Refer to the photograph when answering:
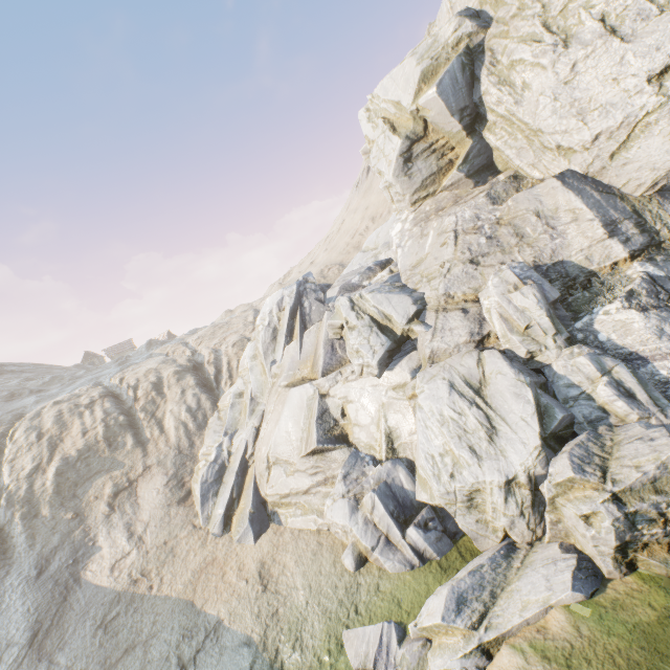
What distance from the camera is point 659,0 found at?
1194 cm

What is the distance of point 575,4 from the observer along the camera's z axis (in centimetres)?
1377

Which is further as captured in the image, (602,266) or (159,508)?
(159,508)

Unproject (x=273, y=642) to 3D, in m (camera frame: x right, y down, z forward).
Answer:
(-2.07, 10.40, 11.34)

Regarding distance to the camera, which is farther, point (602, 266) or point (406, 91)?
point (406, 91)

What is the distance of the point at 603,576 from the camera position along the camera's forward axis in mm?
8305

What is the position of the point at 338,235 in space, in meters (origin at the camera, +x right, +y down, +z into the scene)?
(0.66, -18.01, 60.34)

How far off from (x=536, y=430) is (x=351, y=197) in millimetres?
67552

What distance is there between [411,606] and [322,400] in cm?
959

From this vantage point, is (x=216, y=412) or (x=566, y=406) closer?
(x=566, y=406)

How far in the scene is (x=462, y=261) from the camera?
16750 millimetres

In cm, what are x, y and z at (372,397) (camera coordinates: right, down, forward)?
(183, 307, 1648)

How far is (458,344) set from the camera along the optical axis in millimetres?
14859

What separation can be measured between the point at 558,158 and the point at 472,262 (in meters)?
5.95

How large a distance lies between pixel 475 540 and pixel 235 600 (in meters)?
9.77

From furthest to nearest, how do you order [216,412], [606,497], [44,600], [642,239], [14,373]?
1. [14,373]
2. [216,412]
3. [44,600]
4. [642,239]
5. [606,497]

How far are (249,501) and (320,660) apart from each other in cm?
840

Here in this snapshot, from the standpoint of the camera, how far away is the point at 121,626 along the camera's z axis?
14.1m

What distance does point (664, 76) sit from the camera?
12289 mm

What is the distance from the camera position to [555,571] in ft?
28.4

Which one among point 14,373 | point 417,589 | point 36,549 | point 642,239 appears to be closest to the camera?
point 417,589

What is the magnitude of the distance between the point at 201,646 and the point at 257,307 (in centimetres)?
4506

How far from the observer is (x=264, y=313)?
27234 mm
